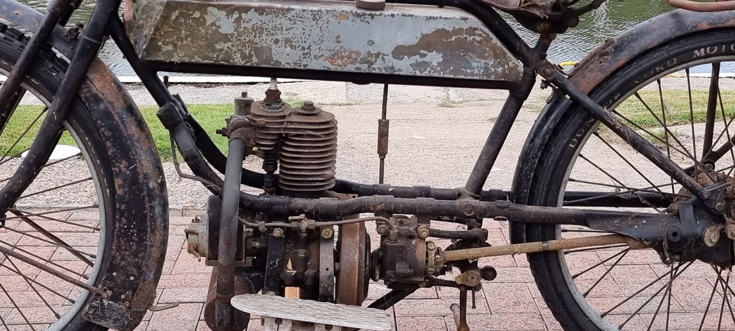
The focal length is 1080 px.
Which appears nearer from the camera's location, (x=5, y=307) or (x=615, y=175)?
(x=5, y=307)

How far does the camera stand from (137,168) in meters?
2.80

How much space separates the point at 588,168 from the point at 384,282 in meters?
2.54

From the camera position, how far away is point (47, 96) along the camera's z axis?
2841mm

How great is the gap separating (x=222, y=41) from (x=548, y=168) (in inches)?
36.9

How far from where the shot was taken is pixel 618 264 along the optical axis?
368 cm

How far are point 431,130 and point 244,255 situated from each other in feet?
10.9

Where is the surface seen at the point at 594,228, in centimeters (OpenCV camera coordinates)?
(61, 17, 292)

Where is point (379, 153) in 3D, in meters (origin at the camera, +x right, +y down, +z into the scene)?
(0.03, -0.03, 2.85)

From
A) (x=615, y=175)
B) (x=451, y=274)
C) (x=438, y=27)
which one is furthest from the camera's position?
(x=615, y=175)

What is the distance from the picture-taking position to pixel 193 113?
6361 mm

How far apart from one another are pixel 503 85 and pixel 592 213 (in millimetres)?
435

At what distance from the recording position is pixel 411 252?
2.87 metres

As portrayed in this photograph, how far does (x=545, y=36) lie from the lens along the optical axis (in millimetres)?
2805

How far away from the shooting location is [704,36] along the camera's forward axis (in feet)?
9.41

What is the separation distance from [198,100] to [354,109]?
111cm

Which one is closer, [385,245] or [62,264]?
[385,245]

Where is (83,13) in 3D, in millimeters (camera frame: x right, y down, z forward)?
(-1364, -727, 5148)

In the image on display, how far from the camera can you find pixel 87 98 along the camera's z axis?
2.79 m

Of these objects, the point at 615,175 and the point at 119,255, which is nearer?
the point at 119,255

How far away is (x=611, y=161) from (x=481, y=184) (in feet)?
8.30

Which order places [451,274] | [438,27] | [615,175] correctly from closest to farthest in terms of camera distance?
[438,27], [451,274], [615,175]

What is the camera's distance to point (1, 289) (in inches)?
144
